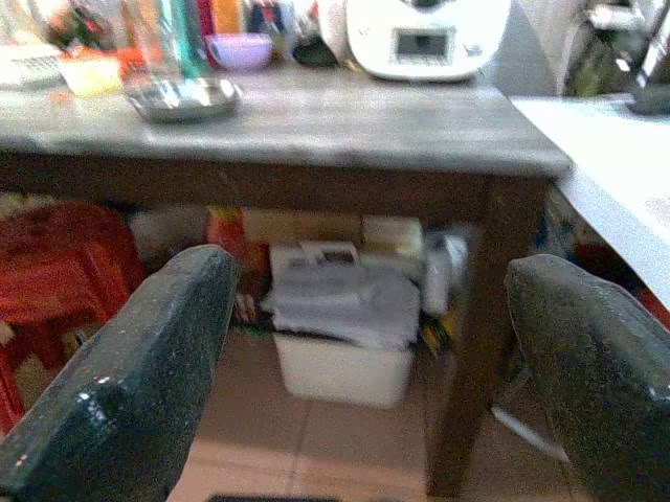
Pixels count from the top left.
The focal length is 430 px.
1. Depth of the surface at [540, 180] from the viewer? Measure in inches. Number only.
17.7
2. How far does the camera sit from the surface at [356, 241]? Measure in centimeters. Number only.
107.2
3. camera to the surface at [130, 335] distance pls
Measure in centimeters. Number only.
6.3
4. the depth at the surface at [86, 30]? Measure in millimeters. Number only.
935
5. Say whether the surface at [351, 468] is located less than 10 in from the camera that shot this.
no
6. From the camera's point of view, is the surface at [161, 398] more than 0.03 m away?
yes
